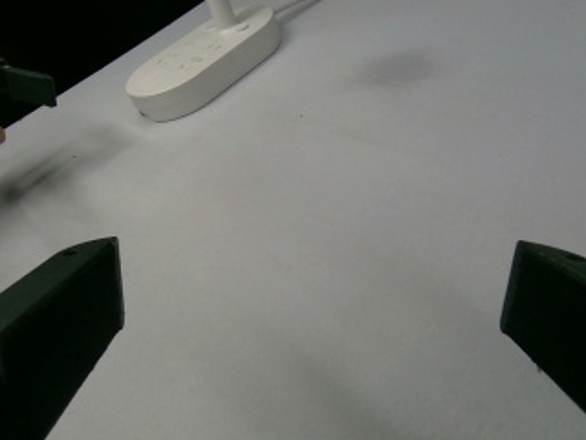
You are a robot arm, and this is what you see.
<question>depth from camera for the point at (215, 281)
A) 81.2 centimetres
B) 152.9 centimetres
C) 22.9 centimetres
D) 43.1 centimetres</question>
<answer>C</answer>
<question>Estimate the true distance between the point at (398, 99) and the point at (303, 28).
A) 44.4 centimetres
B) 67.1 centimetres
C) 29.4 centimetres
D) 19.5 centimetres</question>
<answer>D</answer>
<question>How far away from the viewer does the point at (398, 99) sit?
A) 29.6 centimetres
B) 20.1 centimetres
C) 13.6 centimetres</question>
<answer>A</answer>
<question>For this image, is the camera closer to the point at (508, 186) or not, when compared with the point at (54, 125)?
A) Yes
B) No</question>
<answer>A</answer>
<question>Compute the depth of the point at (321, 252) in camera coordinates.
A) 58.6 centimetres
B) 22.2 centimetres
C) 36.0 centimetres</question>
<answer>B</answer>
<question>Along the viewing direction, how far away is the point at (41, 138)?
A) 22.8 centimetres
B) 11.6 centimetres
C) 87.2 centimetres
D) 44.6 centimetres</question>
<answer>D</answer>
